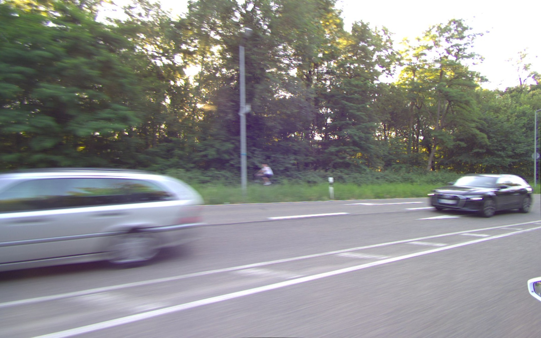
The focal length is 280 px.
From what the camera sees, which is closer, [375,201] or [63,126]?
[375,201]

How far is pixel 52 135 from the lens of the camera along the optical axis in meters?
13.3

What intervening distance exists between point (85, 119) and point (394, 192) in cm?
1693

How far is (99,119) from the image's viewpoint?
13536mm

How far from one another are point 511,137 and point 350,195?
2883cm

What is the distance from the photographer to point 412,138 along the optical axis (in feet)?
132

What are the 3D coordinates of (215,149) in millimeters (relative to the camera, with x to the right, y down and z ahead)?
(-3853, -1362, 18775)

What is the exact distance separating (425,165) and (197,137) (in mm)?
27157

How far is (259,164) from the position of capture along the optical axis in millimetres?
18136

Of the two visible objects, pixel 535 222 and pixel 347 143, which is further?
pixel 347 143

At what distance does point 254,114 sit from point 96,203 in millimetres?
18891

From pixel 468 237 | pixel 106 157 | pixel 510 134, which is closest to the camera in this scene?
pixel 468 237

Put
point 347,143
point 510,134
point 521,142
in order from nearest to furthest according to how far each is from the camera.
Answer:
point 347,143 → point 521,142 → point 510,134

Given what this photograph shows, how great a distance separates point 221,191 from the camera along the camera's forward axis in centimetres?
489

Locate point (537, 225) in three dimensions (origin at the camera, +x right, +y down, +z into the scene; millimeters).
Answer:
(7399, 1468, 7738)

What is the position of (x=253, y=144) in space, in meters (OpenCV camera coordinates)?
(-1.55, -2.10, 22.71)

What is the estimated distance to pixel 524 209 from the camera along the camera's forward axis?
11.2 metres

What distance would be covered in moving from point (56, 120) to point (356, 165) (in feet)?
74.3

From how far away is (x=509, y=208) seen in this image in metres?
11.2

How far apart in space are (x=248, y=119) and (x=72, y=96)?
1142 cm

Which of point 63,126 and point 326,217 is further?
point 63,126

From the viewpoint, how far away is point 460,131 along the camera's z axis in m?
33.0

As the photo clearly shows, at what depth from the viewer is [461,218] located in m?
8.51
